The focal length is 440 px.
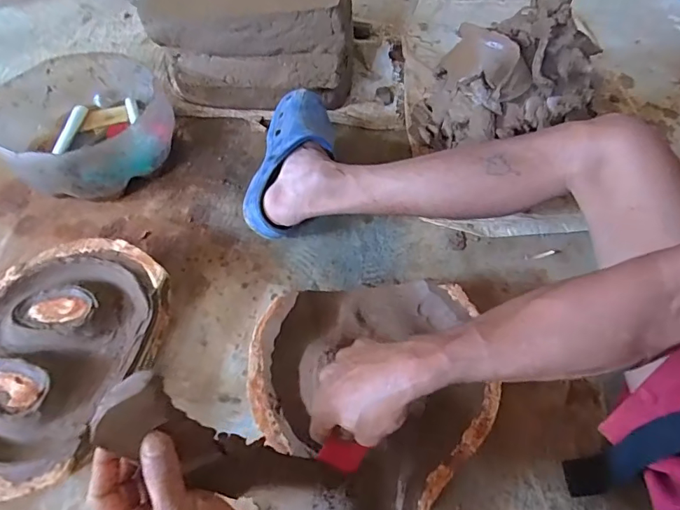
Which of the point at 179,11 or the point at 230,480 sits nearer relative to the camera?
the point at 230,480

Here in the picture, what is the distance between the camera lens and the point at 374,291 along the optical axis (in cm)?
57.5

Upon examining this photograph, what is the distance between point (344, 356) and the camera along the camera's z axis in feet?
1.44

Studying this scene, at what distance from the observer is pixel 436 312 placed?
1.803ft

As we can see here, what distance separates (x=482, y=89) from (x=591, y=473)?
526 millimetres

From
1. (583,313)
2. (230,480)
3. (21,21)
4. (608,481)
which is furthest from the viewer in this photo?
(21,21)

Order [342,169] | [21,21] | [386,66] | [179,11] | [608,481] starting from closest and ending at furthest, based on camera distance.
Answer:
[608,481] → [342,169] → [179,11] → [386,66] → [21,21]

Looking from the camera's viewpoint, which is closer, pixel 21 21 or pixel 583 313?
pixel 583 313

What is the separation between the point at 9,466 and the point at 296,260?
37.0 cm

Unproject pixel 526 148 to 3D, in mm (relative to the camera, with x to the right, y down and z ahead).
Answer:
(235, -135, 524)

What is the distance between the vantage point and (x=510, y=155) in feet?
1.73

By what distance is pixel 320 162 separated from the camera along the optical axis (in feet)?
1.97

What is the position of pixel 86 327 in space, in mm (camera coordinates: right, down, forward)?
(-291, 80, 548)

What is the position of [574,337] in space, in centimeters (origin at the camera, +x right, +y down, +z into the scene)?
(18.7, 6.4, 34.3)

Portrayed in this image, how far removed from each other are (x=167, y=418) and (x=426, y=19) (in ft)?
3.32

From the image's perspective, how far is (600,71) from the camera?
2.717 feet

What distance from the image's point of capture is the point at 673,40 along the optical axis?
881 millimetres

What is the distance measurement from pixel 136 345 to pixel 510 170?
498 millimetres

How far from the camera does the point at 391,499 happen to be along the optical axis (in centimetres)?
47.1

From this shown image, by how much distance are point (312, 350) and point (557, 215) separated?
1.415ft

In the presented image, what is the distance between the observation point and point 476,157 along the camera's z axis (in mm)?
546

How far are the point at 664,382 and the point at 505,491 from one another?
0.20 meters

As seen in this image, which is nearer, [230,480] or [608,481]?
[230,480]
